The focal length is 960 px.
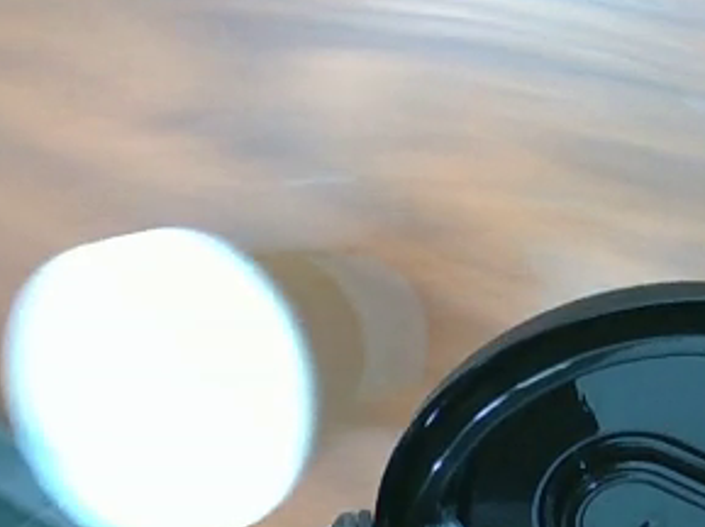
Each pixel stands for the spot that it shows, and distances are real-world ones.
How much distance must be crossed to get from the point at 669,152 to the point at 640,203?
1.7 cm

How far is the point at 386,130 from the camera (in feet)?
1.09

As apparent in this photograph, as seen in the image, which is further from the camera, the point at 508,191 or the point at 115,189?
the point at 115,189

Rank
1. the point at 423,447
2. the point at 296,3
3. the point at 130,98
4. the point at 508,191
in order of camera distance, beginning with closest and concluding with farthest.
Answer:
the point at 423,447 → the point at 508,191 → the point at 296,3 → the point at 130,98

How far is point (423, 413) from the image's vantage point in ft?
0.44

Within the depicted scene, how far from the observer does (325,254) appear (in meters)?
0.35

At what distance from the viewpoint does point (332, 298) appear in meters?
0.35

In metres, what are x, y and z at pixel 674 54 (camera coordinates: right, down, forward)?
(0.093, -0.060, 0.281)

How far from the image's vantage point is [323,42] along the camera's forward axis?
343mm

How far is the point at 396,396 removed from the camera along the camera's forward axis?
1.123 feet

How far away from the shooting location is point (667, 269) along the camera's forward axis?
0.29m

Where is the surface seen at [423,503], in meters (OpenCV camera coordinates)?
(0.010, 0.034, 0.133)

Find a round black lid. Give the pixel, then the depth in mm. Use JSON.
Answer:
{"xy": [684, 511], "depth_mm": 146}

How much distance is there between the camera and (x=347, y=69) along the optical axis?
1.110 ft

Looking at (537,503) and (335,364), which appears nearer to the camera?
(537,503)

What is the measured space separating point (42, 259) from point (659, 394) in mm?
341

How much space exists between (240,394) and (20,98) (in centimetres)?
22.1

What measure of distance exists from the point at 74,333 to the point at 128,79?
0.14 meters
